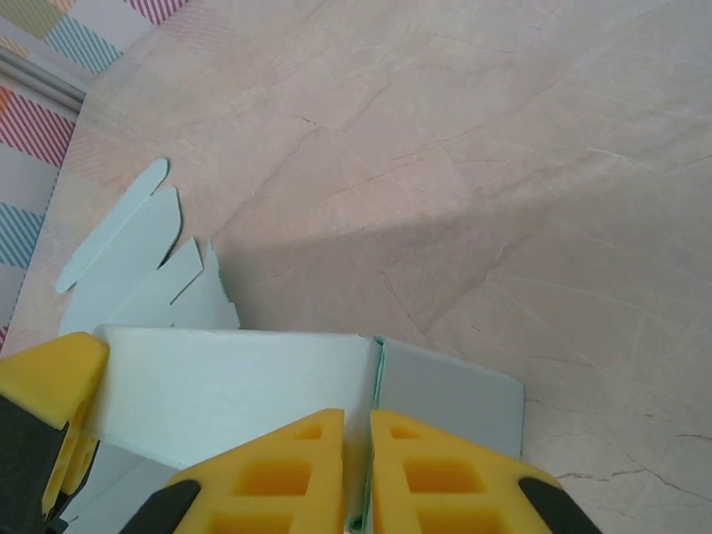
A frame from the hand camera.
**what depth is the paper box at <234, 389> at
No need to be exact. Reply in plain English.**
About 12 cm from the camera.

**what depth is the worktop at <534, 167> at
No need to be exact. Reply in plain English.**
About 20 cm from the camera.

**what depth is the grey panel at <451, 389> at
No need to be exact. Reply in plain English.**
About 13 cm from the camera.

